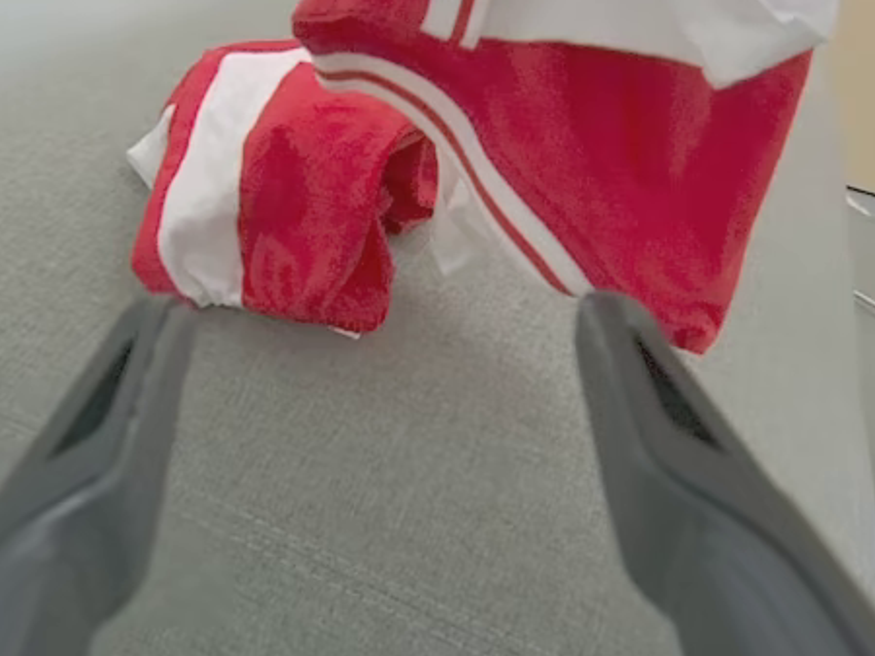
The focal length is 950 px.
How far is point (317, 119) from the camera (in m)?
0.378
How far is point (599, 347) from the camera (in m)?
0.099
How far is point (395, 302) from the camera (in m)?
0.425
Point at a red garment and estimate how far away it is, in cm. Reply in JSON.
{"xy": [292, 174], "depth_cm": 37.3}
